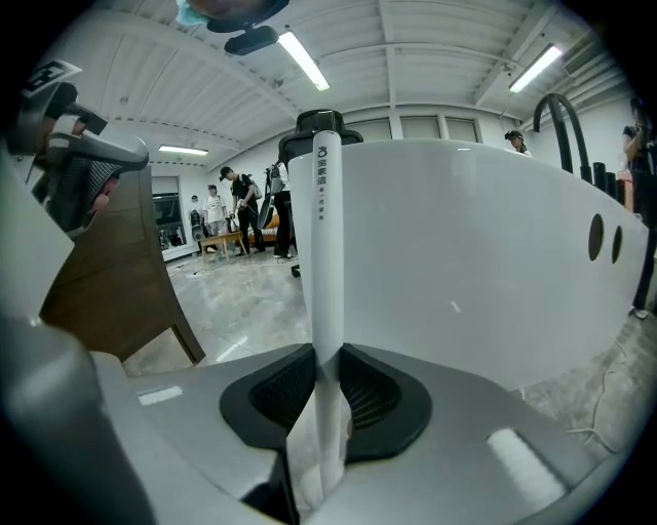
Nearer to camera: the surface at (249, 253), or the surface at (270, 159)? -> The surface at (249, 253).
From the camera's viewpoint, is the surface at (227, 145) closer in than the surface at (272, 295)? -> No.
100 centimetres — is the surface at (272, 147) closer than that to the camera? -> No.
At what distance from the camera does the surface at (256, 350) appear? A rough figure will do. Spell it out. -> Fifty-four centimetres.
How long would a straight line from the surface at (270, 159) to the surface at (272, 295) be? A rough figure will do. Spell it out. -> Three hundred sixty-five centimetres.
